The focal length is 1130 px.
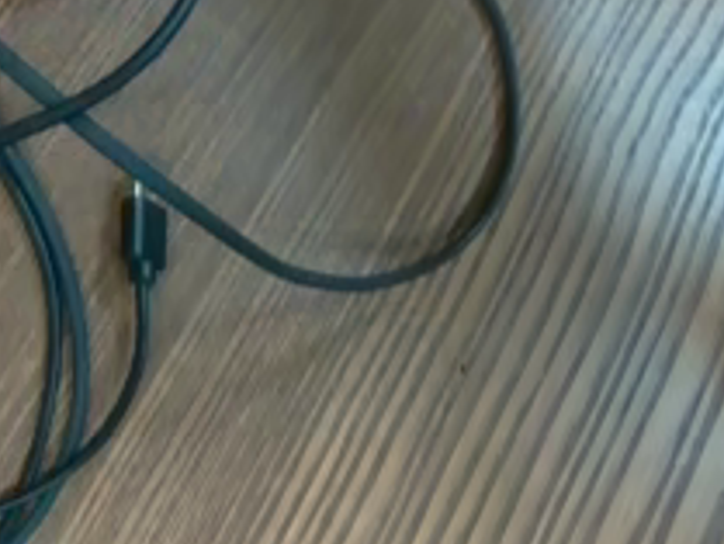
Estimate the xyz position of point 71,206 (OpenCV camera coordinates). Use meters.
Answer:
(-0.079, -0.017, 0.318)

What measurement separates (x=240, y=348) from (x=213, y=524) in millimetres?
50

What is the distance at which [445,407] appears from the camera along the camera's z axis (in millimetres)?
336

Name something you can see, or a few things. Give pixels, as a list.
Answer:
- tangled cables [81, 292]

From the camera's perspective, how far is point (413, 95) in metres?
0.36

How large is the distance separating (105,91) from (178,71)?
0.02 m

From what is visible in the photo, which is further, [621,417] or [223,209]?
[621,417]

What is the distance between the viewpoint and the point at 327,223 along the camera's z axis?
338 mm

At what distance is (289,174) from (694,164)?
0.464 feet

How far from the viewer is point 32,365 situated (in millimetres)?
305

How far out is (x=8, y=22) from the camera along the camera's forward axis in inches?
12.76

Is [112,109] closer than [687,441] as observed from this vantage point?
Yes

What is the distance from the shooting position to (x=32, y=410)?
0.992 feet

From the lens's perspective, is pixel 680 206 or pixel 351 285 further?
pixel 680 206

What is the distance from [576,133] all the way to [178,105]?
128 millimetres

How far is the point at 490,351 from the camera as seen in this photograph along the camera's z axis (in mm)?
344

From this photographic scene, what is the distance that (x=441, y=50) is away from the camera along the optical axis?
362 mm

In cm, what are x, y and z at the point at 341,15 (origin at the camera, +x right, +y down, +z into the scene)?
(-0.5, -7.7, 35.4)
